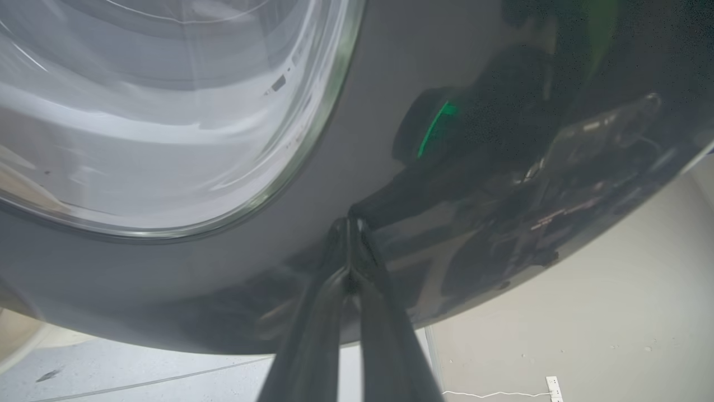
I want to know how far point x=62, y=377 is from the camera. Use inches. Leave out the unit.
16.9

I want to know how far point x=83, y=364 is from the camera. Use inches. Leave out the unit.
18.3

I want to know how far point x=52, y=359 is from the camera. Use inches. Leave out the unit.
16.7

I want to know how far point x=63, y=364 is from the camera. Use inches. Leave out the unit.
17.2

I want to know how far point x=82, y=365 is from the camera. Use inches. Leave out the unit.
18.1

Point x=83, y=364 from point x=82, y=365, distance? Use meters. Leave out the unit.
0.003

